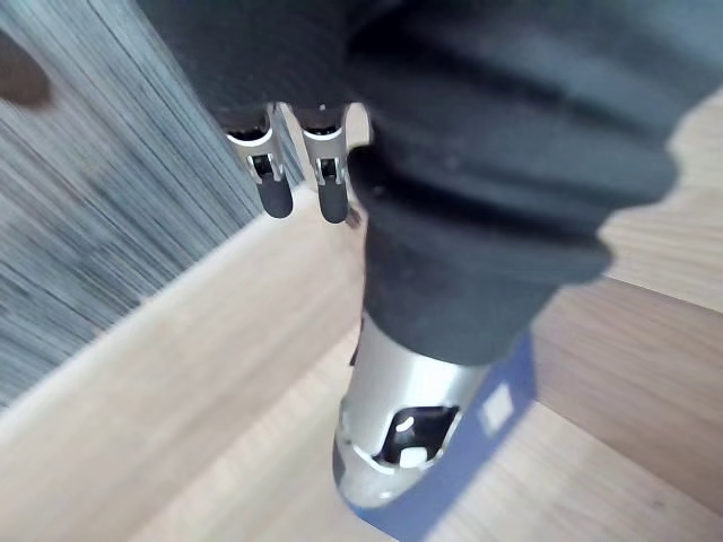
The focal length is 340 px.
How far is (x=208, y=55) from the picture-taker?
56 millimetres

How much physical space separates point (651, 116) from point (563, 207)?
2.3 centimetres

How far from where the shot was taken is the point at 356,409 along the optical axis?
0.392 feet

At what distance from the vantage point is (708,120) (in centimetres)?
20.1

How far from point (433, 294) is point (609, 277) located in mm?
312

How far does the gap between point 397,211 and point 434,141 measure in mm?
19

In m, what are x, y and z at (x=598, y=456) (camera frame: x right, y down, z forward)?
(0.331, 0.259, 0.499)

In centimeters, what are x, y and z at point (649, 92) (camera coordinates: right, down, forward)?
(5.4, -3.7, 6.7)

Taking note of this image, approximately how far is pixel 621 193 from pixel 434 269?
0.049 metres

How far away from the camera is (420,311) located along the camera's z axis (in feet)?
0.245

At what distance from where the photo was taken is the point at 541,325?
1.423 feet

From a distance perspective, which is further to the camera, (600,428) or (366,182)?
(600,428)

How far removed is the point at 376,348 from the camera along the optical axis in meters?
0.089

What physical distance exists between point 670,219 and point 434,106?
268 mm

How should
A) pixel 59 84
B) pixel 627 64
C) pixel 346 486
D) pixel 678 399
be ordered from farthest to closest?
pixel 59 84
pixel 678 399
pixel 346 486
pixel 627 64

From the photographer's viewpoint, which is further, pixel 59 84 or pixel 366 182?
pixel 59 84

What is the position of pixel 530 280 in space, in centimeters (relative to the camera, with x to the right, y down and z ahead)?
(3.6, 0.0, 7.7)

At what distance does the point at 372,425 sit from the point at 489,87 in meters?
0.101

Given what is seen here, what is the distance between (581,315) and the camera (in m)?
0.371

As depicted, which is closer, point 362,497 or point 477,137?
point 477,137

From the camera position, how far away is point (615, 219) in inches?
10.87

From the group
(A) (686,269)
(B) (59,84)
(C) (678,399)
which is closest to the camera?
(A) (686,269)

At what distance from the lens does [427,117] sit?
62mm
